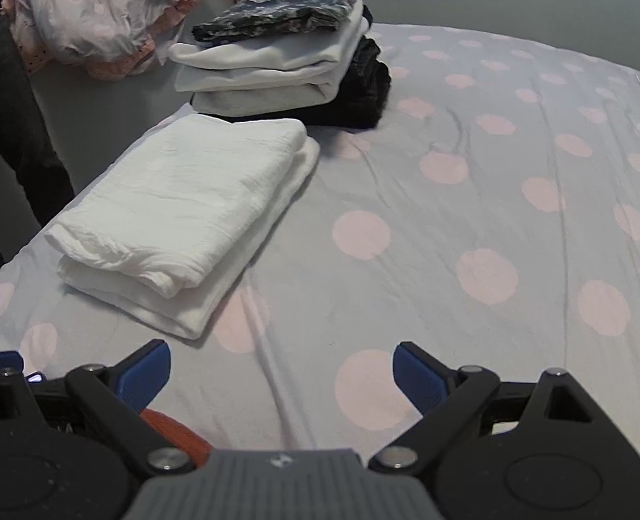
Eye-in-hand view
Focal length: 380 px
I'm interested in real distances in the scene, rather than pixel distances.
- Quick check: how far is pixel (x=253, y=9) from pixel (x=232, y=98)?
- About 20.2 centimetres.
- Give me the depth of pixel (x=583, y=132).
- About 56.3 centimetres.
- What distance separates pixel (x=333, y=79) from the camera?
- About 50.0 centimetres.
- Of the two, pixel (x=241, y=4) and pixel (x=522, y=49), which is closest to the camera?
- Pixel (x=241, y=4).
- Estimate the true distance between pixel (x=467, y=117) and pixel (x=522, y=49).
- About 55.0 centimetres.
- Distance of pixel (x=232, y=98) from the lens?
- About 56.9 centimetres.
